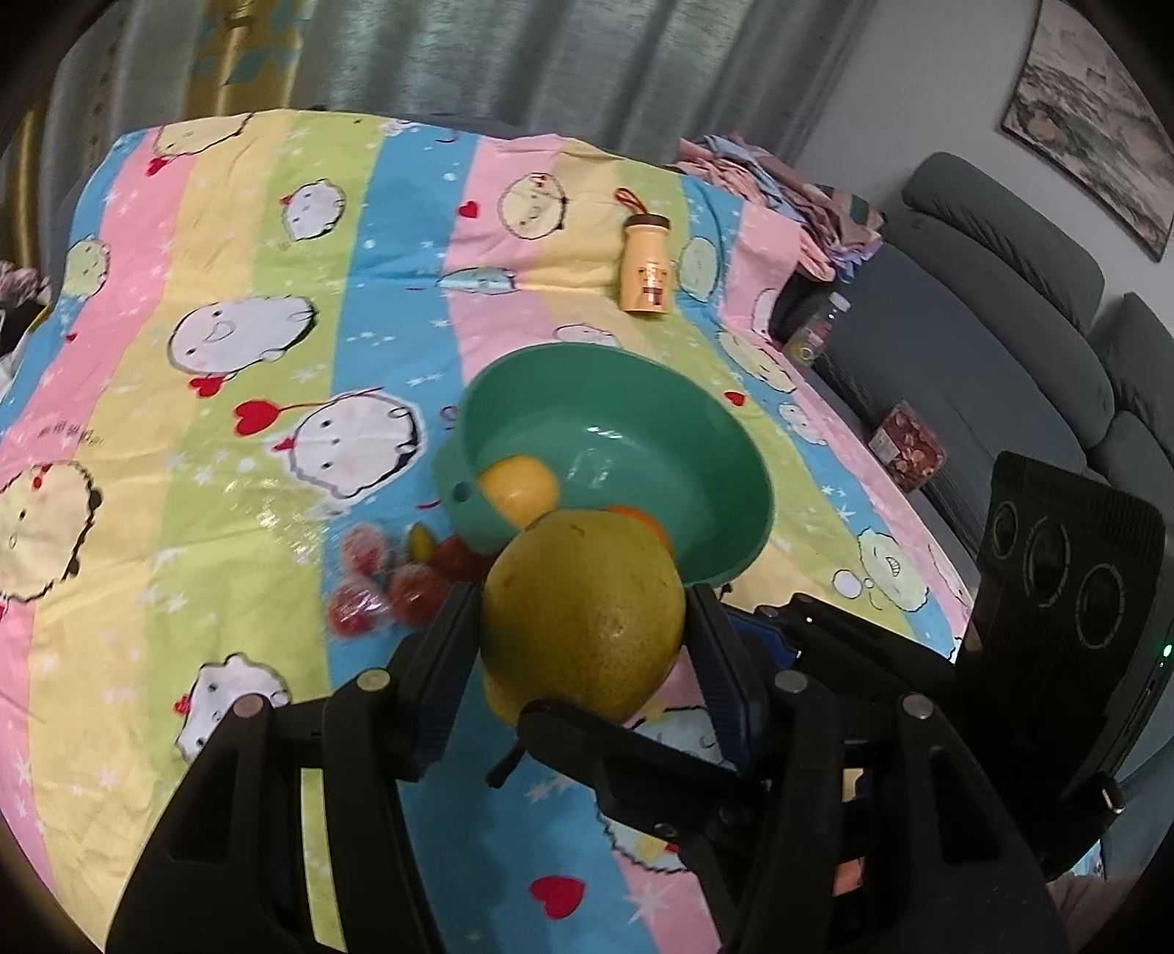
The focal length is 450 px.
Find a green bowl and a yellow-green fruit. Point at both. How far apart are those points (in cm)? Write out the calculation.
Green bowl: at (621, 428), depth: about 36.9 cm
Yellow-green fruit: at (585, 594), depth: about 10.0 cm
Difference in the image plane: about 7.3 cm
Depth difference = 36.9 - 10.0 = 26.9 cm
Total distance = sqrt(difference in the image plane^2 + depth difference^2) = sqrt(7.3^2 + 26.9^2) = 27.9 cm
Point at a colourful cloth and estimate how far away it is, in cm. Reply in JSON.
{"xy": [263, 343], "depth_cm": 32.7}
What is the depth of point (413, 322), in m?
0.418
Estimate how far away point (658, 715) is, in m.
0.228
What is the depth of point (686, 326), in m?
0.625
